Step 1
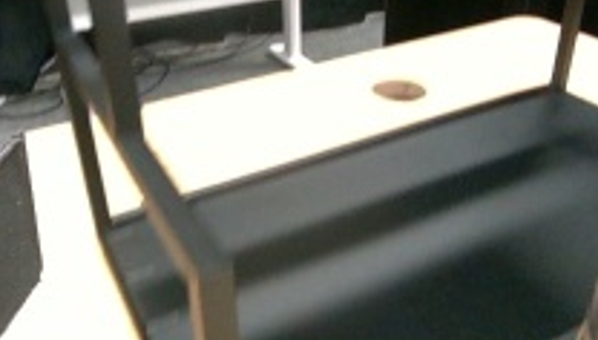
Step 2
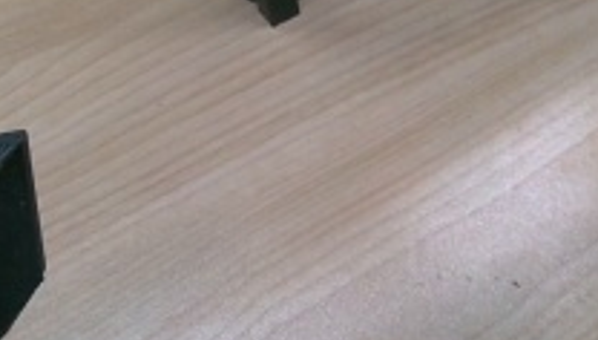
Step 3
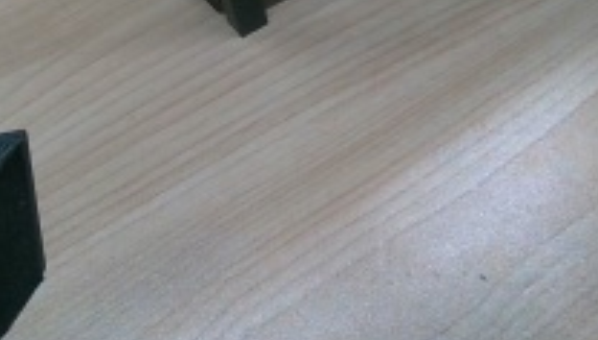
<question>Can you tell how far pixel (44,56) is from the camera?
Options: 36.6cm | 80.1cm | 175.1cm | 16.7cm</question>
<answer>16.7cm</answer>
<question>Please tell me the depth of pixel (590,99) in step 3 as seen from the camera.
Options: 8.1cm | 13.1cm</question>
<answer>13.1cm</answer>
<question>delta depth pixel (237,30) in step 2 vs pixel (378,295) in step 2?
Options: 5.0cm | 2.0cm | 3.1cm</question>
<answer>5.0cm</answer>
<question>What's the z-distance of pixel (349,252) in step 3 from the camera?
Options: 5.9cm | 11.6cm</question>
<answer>11.6cm</answer>
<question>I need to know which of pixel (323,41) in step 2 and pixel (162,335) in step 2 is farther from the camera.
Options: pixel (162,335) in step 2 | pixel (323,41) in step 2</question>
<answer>pixel (323,41) in step 2</answer>
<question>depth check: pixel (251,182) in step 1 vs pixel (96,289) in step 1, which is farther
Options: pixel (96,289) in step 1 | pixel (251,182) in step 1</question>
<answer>pixel (251,182) in step 1</answer>
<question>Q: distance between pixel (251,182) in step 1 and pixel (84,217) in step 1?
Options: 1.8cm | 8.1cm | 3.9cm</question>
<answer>8.1cm</answer>
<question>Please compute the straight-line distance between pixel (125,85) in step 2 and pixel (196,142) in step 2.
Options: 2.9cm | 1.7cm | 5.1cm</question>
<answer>2.9cm</answer>
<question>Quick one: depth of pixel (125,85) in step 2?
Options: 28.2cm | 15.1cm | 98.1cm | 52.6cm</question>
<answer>15.1cm</answer>
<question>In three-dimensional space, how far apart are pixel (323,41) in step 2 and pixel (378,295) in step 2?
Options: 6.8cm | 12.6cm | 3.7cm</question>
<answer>6.8cm</answer>
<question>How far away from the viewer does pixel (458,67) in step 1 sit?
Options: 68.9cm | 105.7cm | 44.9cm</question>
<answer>44.9cm</answer>
